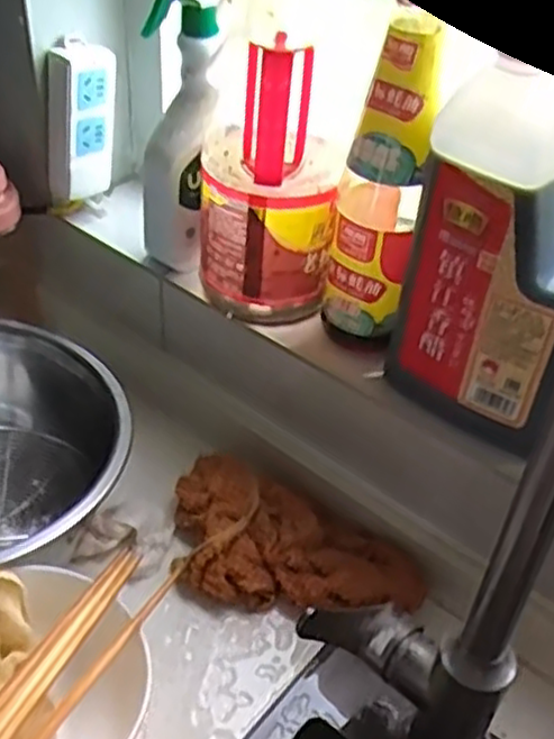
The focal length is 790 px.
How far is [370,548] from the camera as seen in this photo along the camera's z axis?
0.61 metres

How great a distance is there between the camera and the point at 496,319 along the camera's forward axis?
1.613 feet

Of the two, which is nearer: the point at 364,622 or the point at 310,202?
the point at 364,622

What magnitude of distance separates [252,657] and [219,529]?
0.311 ft

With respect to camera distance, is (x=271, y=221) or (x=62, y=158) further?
(x=62, y=158)

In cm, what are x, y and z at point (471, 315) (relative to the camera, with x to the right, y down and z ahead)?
(12.2, -3.5, 50.2)

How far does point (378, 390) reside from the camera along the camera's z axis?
2.045 feet

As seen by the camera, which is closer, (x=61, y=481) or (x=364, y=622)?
(x=364, y=622)

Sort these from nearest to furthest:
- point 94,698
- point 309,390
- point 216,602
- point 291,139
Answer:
1. point 94,698
2. point 291,139
3. point 216,602
4. point 309,390

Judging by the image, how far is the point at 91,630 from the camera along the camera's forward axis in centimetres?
46.2

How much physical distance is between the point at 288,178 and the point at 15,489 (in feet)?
1.14

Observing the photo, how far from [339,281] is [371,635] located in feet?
0.80

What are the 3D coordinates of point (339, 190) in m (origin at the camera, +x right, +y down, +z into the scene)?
(0.045, -0.130, 0.570)

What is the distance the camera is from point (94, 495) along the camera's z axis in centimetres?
53.9

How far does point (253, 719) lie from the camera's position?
55.1 cm

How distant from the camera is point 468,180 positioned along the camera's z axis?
1.506 feet

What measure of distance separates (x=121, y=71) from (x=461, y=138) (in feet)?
1.30

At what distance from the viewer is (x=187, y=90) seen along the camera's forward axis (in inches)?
23.87

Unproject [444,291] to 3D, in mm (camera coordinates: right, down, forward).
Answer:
(106, -50, 506)

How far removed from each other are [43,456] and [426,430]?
0.32 metres

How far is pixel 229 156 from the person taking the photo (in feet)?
1.84

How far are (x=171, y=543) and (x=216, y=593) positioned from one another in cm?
6.5

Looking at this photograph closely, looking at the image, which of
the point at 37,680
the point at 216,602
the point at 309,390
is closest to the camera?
the point at 37,680
